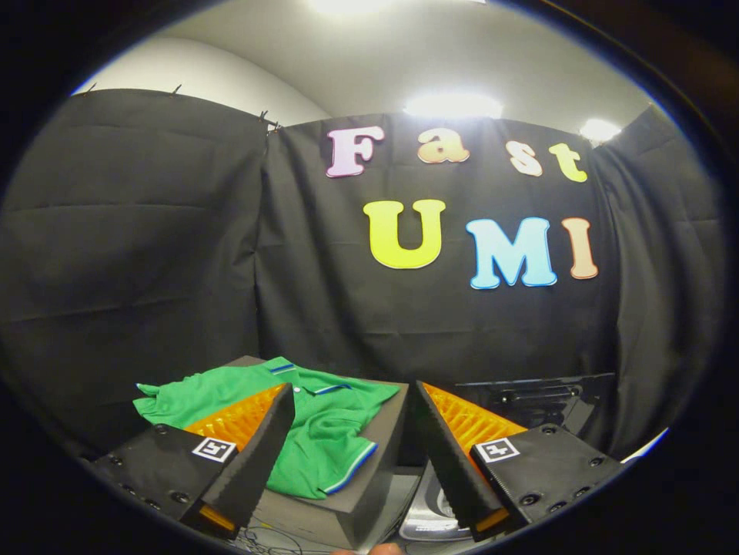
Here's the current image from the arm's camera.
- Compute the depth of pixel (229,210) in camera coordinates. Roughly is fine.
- 90 centimetres.
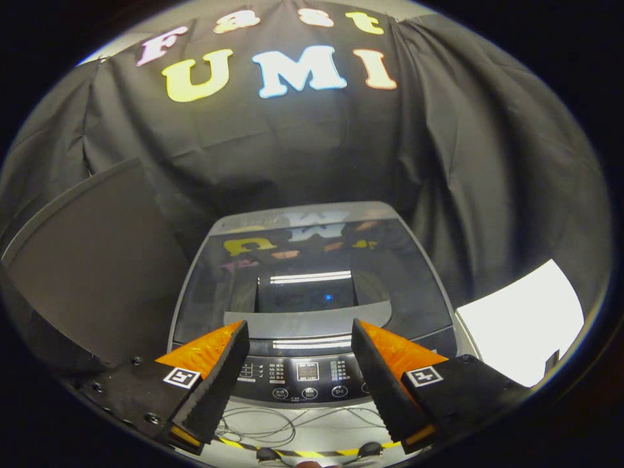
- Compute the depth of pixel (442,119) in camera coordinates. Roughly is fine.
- 63 centimetres.
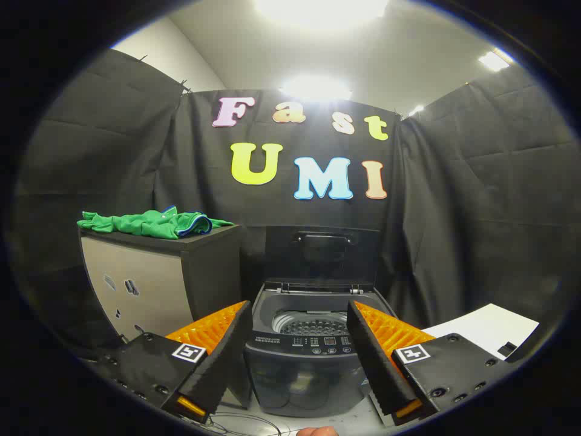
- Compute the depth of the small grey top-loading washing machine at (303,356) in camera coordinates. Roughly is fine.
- 28 centimetres.
